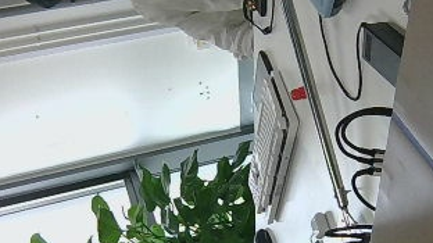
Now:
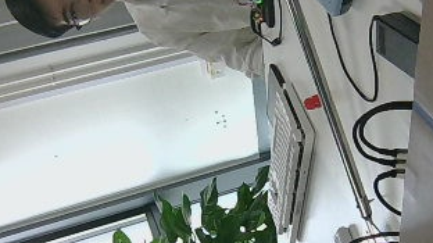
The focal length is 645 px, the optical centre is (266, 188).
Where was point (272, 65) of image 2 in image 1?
[262, 52]
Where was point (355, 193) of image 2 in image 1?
[334, 184]
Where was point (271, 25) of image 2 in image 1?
[263, 14]
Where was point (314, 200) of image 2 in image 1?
[294, 185]
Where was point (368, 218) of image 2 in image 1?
[344, 208]
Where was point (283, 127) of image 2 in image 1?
[269, 113]
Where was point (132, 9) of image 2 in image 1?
out of view
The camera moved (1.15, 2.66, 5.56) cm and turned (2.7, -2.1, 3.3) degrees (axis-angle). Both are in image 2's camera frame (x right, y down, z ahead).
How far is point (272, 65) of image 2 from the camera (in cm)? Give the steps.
Match in image 1: (262, 52)
Lens distortion: small
Corrected for the turn = (262, 52) rotated by (-2.7, 2.1, -3.3) degrees = (279, 83)
Shift in y = 83 - 65 = 18 px
Pixels from centre = 83 - 188 = -105 px
Depth = (focal length * move down - pixels from centre * move ahead) / shift = (645 * 2.66 - (-105) * 5.56) / 18 = (1715.7 - (-583.8)) / 18 = 2299.5 / 18 = 127.8 cm
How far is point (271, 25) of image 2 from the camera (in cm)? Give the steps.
Match in image 1: (263, 14)
Lens distortion: small
Corrected for the turn = (263, 14) rotated by (-2.7, 2.1, -3.3) degrees = (278, 46)
Shift in y = 46 - 25 = 21 px
Pixels from centre = 46 - 188 = -142 px
Depth = (focal length * move down - pixels from centre * move ahead) / shift = (645 * 2.66 - (-142) * 5.56) / 21 = (1715.7 - (-789.52)) / 21 = 2505.22 / 21 = 119.3 cm
